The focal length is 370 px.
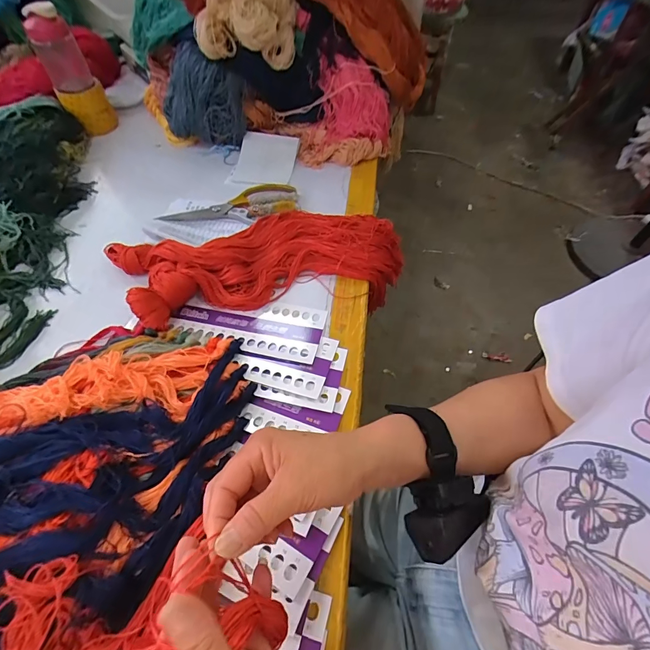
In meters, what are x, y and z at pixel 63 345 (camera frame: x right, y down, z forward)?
(-0.324, 0.025, 0.459)

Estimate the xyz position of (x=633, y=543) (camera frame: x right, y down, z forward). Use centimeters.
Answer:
(13.6, 9.7, 16.4)

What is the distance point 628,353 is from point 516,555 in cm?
14.5

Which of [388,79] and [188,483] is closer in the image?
[188,483]

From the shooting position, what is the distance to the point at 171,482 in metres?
0.33

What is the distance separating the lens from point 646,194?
5.602 ft

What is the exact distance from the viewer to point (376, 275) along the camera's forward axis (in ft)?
1.69

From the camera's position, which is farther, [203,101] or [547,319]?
[203,101]

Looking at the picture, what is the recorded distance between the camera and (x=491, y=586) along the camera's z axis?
0.740 feet

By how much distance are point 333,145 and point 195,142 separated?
0.27m

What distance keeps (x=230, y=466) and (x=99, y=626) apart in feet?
0.55

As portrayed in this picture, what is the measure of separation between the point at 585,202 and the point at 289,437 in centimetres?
221.4

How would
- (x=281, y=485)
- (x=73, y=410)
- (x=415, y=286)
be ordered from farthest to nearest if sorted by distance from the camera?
(x=415, y=286), (x=73, y=410), (x=281, y=485)

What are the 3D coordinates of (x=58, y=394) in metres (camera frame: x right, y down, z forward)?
(-0.260, 0.067, 0.360)

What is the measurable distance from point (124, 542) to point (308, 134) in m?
0.70

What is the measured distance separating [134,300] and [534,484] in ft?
1.41

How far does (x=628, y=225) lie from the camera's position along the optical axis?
62.28 inches

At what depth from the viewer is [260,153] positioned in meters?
0.73

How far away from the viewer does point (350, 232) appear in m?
0.52

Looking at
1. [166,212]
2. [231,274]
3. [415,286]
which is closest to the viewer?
[231,274]

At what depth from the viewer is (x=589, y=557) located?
178 millimetres

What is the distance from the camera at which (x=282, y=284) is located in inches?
20.01

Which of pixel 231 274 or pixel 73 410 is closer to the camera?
pixel 73 410
